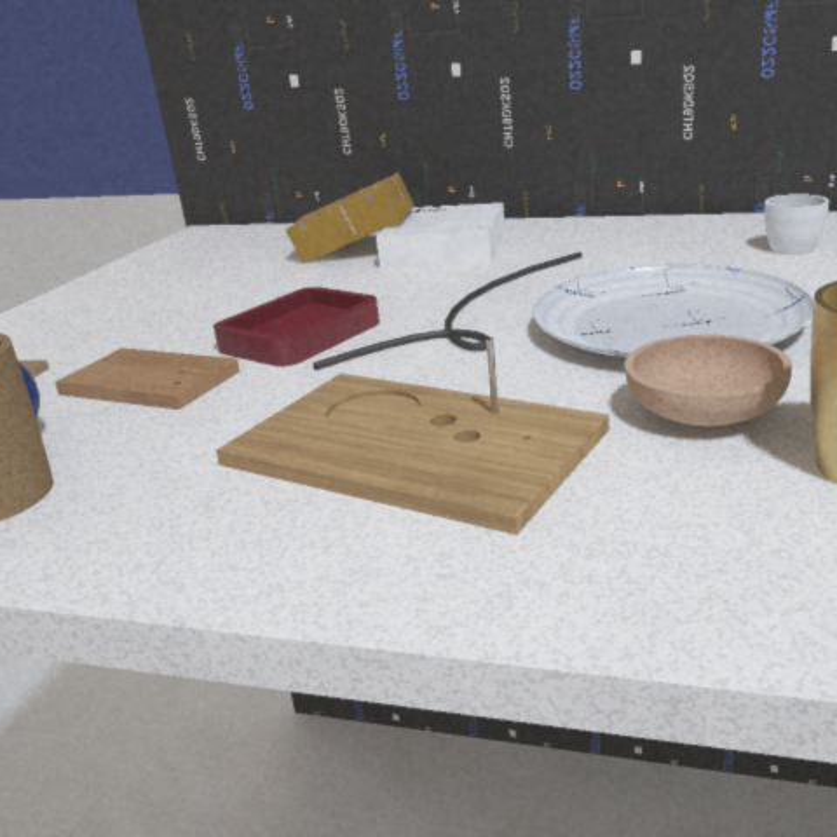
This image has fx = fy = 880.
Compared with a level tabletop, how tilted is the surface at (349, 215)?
89°.

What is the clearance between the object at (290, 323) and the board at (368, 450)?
5.7 centimetres.

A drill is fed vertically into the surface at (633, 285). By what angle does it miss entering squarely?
22°.

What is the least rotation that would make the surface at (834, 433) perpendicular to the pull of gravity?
83°.

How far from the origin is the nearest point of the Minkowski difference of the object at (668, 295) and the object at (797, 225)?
9.1 centimetres.

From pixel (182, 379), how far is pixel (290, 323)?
11.1 centimetres.

